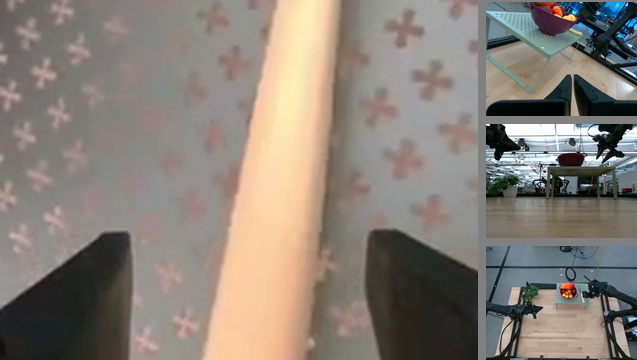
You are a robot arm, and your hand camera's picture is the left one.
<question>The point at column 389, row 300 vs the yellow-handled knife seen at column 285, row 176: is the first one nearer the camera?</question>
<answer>Yep.</answer>
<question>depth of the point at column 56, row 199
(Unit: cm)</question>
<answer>17.8 centimeters.</answer>
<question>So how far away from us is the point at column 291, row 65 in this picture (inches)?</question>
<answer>5.7 inches.</answer>
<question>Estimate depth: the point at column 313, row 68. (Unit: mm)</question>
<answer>145 millimeters.</answer>
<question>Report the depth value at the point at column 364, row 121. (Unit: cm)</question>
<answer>15.0 centimeters.</answer>
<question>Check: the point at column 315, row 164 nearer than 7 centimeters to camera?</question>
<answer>Nope.</answer>
